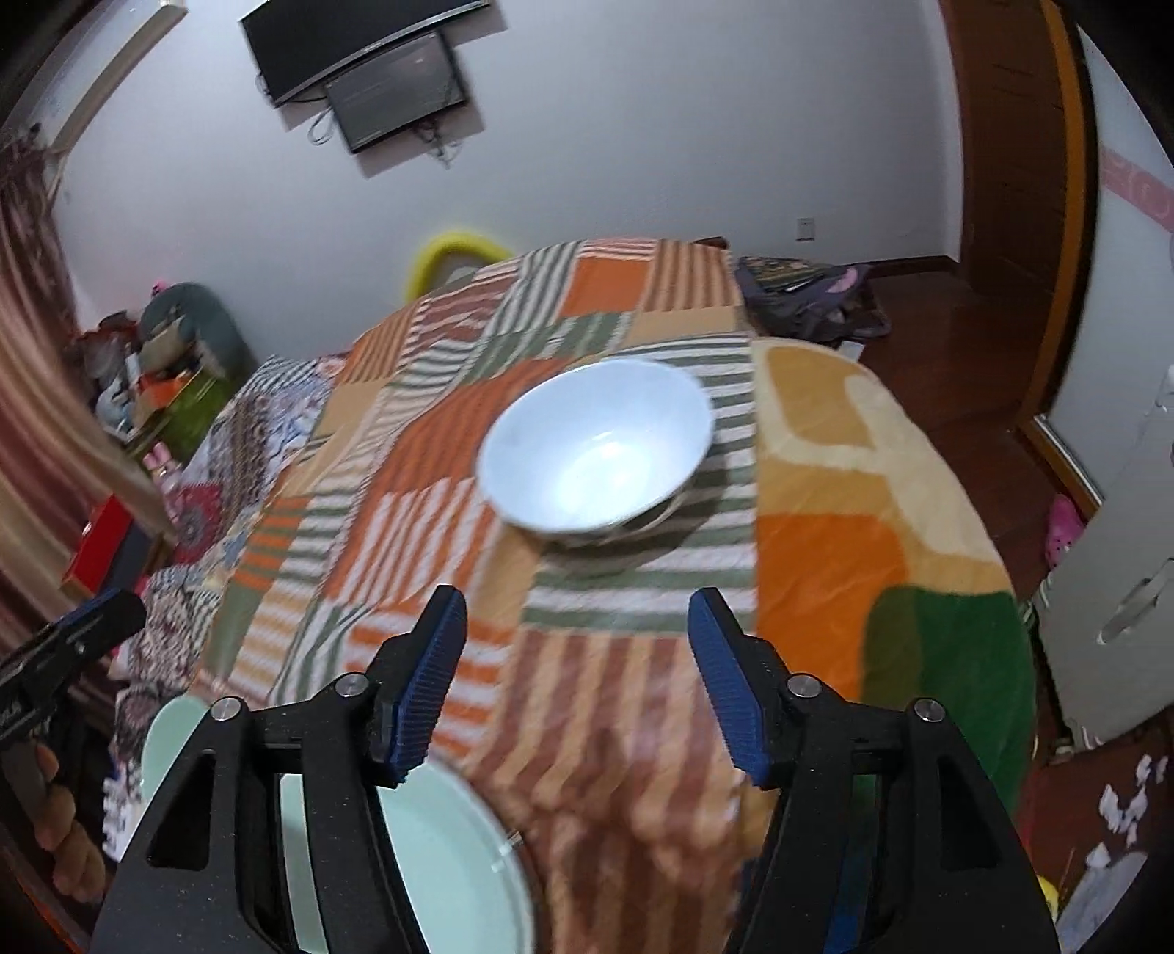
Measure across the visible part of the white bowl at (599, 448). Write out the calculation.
True size: about 14.5 cm
Edge pixels: (491, 504), (703, 389)
Size in the image = sqrt((703 - 491)^2 + (504 - 389)^2) = 241 px
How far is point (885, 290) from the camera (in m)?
1.39
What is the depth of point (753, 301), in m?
1.24
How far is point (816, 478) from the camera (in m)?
0.25
